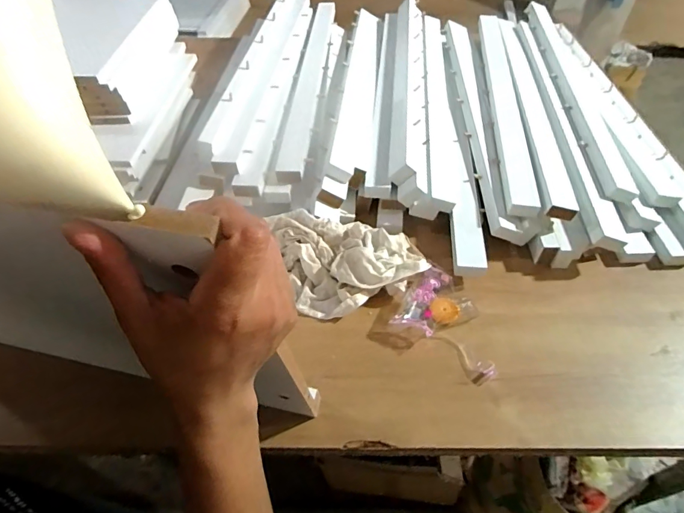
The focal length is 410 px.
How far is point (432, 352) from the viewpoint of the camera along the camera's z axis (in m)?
0.592

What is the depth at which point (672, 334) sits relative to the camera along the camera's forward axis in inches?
23.12

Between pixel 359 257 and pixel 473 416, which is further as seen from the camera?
pixel 359 257

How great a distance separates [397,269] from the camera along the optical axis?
634mm

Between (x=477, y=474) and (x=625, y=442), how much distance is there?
27.34 inches

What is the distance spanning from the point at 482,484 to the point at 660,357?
2.262ft

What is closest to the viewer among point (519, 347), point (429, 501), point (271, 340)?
point (271, 340)

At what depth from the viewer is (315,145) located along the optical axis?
0.779 metres

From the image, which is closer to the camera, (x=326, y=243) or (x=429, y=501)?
(x=326, y=243)

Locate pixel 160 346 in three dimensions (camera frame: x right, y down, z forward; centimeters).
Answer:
(-9.0, 4.5, 20.5)

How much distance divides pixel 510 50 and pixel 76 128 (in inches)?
43.64

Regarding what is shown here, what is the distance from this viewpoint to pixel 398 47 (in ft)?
3.408

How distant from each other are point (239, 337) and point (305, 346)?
15.86 inches

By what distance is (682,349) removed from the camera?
0.573 metres

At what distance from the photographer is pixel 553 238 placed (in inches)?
26.76

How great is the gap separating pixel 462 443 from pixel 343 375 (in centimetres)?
17.4

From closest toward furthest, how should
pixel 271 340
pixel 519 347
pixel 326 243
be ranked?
pixel 271 340, pixel 519 347, pixel 326 243

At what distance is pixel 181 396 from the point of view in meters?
0.221

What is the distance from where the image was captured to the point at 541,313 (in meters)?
0.626

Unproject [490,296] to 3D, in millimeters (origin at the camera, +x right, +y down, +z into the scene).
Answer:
(235, 63, 647)

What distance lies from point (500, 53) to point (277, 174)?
0.708 m

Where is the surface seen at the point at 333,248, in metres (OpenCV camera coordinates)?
(-0.014, -0.013, 0.677)
